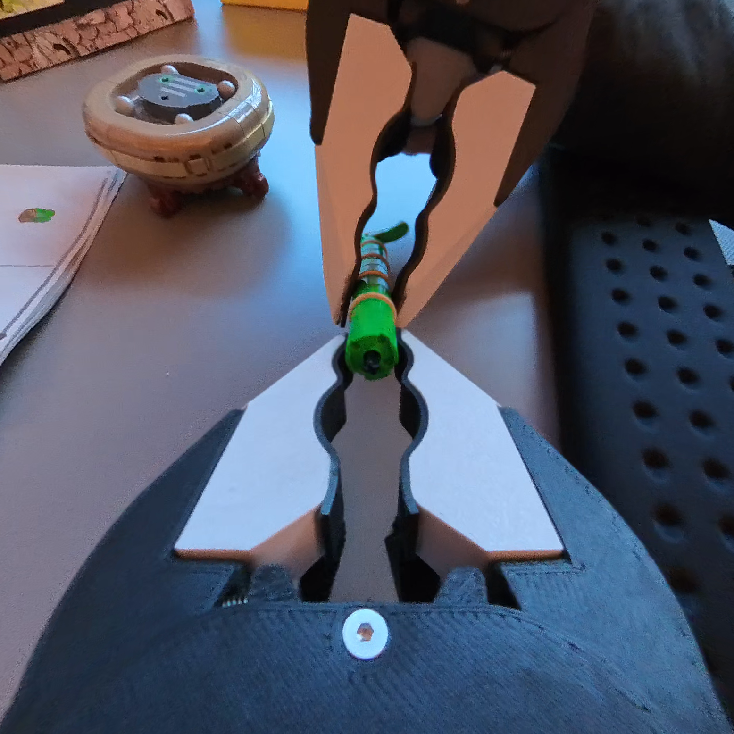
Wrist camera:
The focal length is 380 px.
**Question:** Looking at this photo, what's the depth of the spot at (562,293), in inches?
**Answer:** ~8.0 inches

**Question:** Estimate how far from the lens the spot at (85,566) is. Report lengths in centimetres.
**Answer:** ~6.3 centimetres

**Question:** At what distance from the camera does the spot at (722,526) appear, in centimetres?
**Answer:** ~13.6 centimetres

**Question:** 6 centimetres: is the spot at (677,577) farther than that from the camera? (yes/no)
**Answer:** yes

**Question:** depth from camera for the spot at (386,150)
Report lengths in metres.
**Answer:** ~0.161 metres

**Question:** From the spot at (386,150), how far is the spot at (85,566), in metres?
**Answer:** ~0.168 metres

